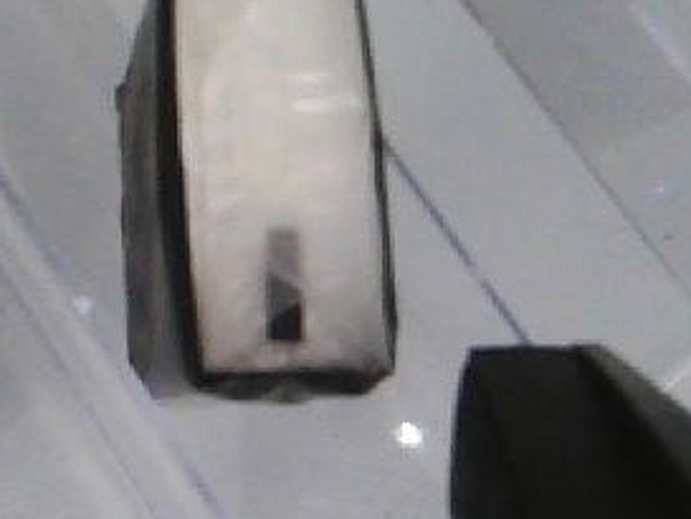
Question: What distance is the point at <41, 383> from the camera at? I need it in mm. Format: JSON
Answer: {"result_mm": 273}

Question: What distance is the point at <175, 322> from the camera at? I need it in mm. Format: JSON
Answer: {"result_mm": 138}

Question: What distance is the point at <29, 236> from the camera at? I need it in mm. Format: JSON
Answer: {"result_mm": 276}

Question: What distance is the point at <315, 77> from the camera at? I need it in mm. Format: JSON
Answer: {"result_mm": 139}

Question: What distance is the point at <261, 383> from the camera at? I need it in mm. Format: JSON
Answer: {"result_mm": 136}

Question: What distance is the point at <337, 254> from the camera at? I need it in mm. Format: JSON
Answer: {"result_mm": 137}

